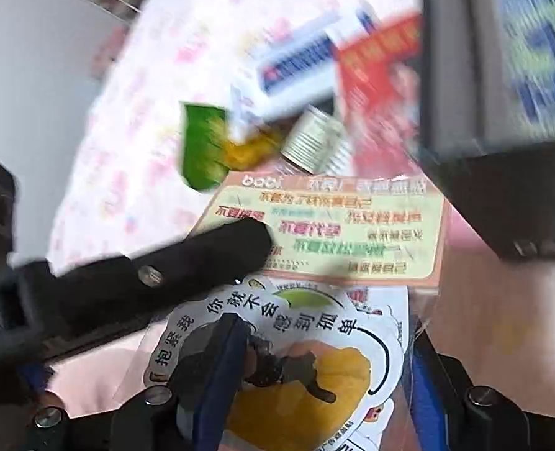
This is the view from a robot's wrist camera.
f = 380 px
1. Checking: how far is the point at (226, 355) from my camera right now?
about 3.9in
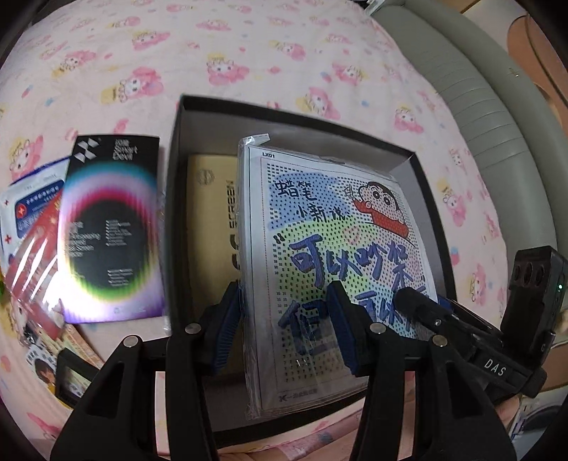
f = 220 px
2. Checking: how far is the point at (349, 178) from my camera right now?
about 5.9in
